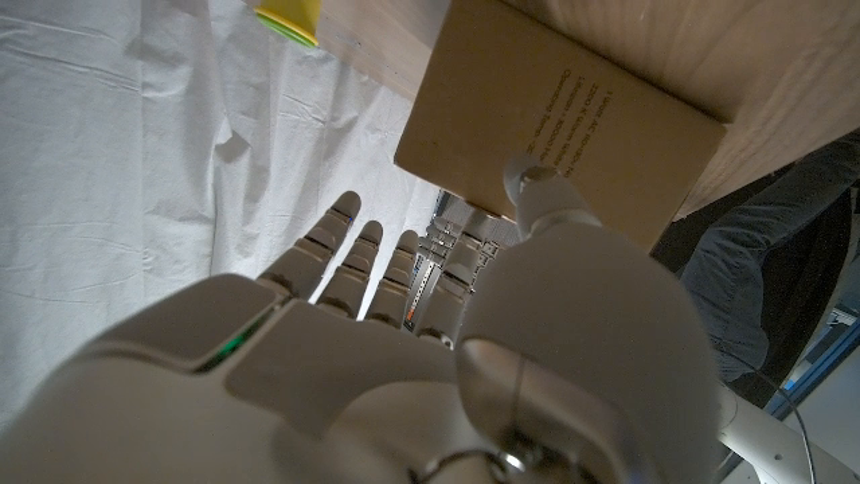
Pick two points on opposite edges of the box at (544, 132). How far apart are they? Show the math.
Physical size ≈ 14.9 cm
Edge pixels: (426, 72), (681, 202)
Size in the image = √((681 - 426)² + (202 - 72)²) = 286 px
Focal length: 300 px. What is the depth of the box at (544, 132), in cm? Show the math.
Distance from the camera = focal length × physical size / size in the image = 300 × 14.9 / 286 = 15.6 cm
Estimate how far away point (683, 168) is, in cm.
15.4
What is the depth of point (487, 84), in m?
0.152
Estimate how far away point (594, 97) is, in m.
0.150
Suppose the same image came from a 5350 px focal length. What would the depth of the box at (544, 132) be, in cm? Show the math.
Distance from the camera = focal length × physical size / size in the image = 5350 × 14.9 / 286 = 278.7 cm
